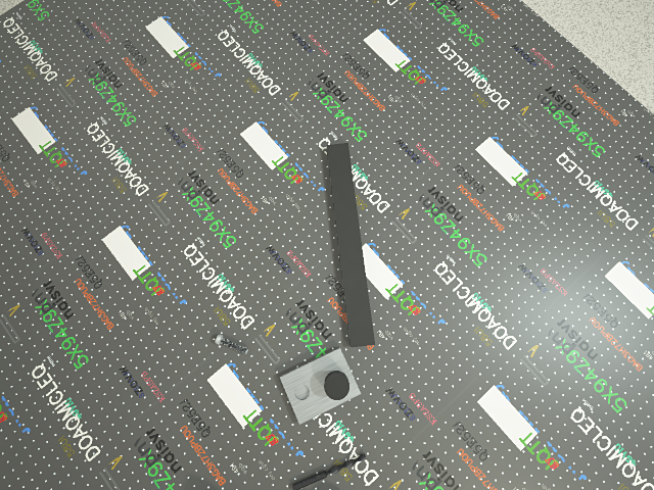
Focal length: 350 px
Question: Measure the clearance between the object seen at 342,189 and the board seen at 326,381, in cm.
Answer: ~1 cm

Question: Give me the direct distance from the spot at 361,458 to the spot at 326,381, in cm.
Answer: ~8 cm

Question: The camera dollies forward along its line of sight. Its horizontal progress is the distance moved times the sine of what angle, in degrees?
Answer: ~11°

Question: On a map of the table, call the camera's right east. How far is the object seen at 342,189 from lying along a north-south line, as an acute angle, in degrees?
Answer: ~4°

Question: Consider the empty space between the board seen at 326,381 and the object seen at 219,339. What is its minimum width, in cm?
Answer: ~4 cm

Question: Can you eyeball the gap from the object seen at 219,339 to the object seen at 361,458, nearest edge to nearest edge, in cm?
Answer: ~12 cm

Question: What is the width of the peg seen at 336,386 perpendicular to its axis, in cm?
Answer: ~2 cm

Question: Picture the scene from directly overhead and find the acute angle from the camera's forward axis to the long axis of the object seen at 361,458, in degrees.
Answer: ~70°

